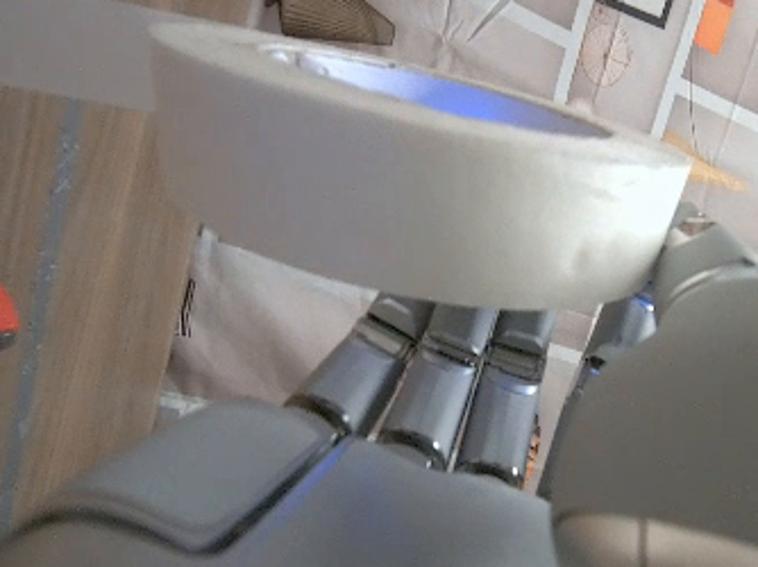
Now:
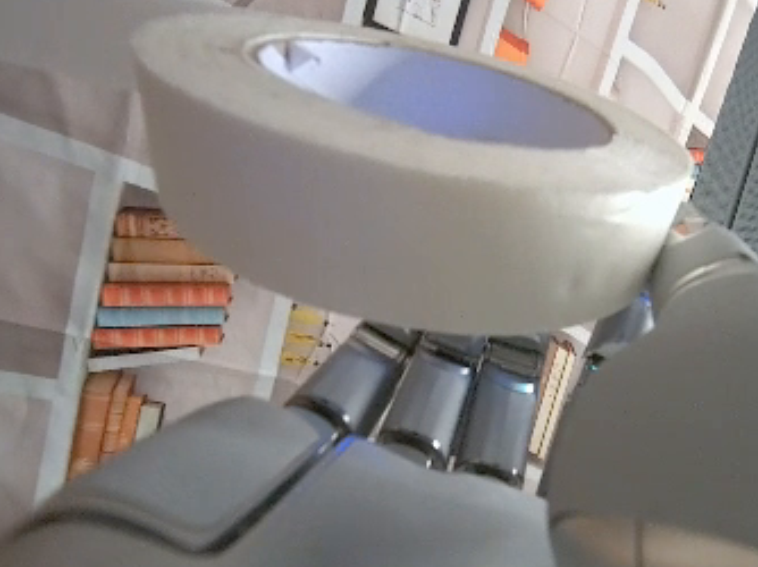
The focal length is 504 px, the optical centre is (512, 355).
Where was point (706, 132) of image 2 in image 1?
out of view
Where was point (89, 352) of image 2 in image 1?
hidden
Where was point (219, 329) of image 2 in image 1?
hidden
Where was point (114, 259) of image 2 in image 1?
hidden
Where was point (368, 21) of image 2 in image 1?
out of view
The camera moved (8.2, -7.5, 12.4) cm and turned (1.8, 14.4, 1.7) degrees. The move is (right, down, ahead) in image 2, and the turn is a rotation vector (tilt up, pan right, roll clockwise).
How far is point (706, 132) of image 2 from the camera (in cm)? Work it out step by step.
Same point in image 1: out of view, so can't triangulate
Estimated depth ≈ 72.9 cm
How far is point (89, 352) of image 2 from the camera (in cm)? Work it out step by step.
Same point in image 1: hidden, so can't triangulate
Estimated depth ≈ 45.6 cm
